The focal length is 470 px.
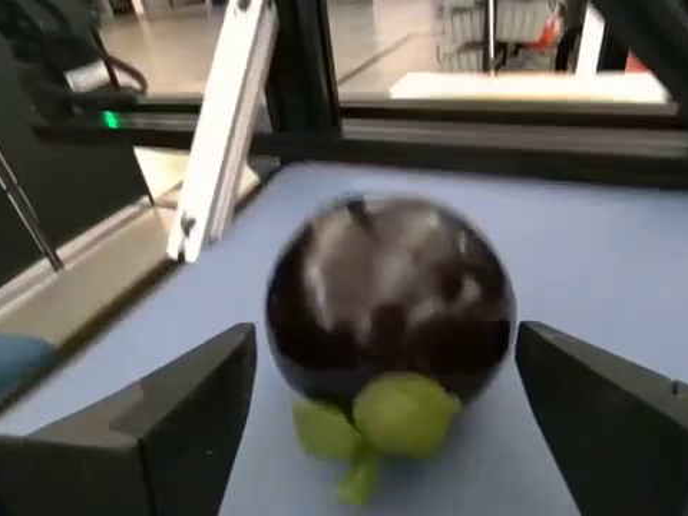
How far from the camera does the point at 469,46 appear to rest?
6.822 feet

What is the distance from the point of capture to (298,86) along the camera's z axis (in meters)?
0.259

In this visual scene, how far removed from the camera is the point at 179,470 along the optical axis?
2.68 inches

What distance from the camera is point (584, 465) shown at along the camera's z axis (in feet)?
0.268

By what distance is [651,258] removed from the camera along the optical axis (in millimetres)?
159

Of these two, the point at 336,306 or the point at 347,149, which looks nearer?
the point at 336,306

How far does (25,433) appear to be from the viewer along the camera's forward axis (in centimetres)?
14.1

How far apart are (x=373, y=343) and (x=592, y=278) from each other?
10.0 cm

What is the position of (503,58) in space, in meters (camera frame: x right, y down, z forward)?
(0.731, -0.915, 2.115)

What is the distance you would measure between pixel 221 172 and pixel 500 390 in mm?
158

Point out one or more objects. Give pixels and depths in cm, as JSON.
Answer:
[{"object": "green stem", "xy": [406, 414], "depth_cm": 9.0}]

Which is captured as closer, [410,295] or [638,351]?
[410,295]

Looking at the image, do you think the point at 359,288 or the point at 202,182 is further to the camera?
the point at 202,182

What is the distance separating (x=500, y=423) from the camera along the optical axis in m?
0.119

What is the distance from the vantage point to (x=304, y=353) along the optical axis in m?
0.100

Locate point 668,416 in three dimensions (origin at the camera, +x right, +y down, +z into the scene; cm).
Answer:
(4.4, 2.2, 6.3)

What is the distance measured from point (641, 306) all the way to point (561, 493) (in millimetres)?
70

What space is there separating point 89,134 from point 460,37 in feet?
6.761
